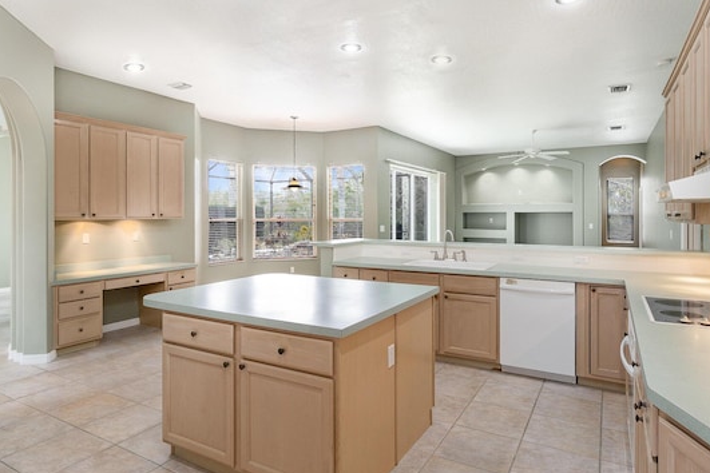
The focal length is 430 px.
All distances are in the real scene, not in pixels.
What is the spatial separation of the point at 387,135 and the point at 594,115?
310cm

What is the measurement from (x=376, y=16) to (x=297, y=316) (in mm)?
2367

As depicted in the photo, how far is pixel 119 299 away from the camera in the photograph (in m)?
5.24

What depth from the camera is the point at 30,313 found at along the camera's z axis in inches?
159

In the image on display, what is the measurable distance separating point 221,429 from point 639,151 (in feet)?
30.5

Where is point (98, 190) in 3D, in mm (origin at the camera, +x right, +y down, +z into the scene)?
(-2704, -488, 4588)

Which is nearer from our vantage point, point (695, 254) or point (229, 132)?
point (695, 254)

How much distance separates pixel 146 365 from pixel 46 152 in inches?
85.1

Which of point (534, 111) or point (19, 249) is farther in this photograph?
point (534, 111)

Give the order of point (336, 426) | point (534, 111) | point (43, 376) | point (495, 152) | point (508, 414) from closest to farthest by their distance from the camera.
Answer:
point (336, 426) < point (508, 414) < point (43, 376) < point (534, 111) < point (495, 152)

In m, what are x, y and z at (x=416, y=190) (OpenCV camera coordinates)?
(1.27, -0.95, 8.92)

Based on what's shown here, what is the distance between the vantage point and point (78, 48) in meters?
3.90

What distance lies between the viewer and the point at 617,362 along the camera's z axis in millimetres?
3389

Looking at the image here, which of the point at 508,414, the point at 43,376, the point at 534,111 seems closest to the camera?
the point at 508,414

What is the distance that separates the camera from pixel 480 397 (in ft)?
11.0

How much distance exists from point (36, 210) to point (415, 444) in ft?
12.6

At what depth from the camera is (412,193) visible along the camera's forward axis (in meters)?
8.67

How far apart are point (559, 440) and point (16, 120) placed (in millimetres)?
5002

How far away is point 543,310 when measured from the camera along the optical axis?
142 inches

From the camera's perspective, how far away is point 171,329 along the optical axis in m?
2.36

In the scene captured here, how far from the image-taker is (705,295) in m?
2.55

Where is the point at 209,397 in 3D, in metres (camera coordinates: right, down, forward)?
(-0.75, 0.83, 2.24)

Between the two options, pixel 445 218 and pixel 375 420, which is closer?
pixel 375 420
